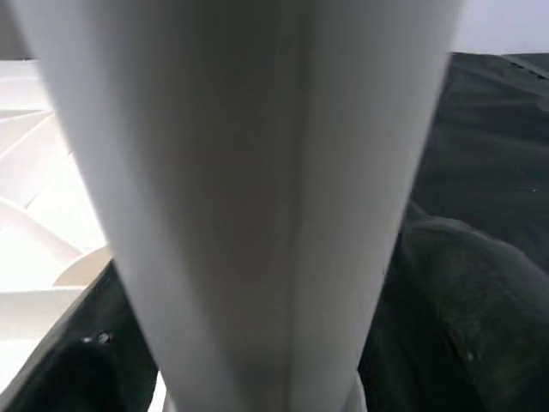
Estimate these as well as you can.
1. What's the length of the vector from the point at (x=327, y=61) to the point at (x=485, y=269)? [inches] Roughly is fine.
2in.
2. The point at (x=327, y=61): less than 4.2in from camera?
Yes.
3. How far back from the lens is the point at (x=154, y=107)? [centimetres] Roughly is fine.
5cm.
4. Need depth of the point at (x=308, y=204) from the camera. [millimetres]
52mm.
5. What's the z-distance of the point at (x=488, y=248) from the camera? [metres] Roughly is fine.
0.06m.
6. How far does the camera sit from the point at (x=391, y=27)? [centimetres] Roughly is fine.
6cm.
